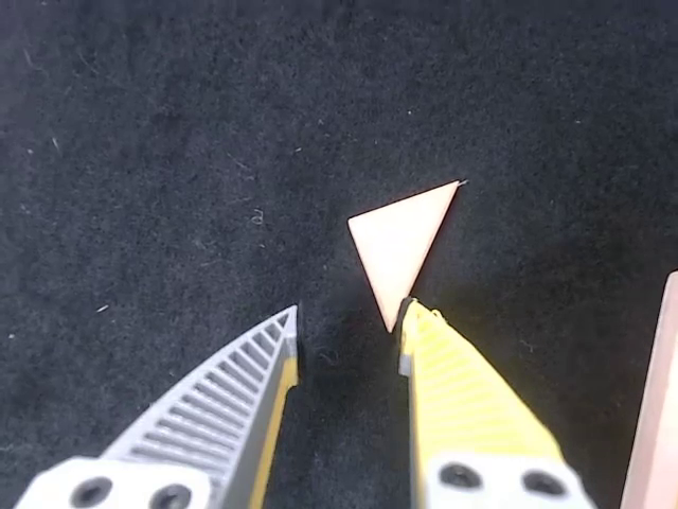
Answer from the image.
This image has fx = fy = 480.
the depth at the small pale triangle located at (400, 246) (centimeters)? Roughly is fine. From the lens, the small pale triangle located at (400, 246) is about 15 cm away.
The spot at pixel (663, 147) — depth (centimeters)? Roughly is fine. The spot at pixel (663, 147) lies at roughly 15 cm from the camera.
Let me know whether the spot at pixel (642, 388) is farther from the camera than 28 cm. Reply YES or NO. NO
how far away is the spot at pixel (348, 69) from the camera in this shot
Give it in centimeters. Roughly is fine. Seen from the camera, the spot at pixel (348, 69) lies at a depth of 15 cm.
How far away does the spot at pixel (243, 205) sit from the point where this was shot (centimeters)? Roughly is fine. The estimated depth of the spot at pixel (243, 205) from the camera is 15 cm.
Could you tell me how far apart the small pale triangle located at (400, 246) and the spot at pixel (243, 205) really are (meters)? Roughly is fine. The 3D distance between the small pale triangle located at (400, 246) and the spot at pixel (243, 205) comes to 0.05 m.
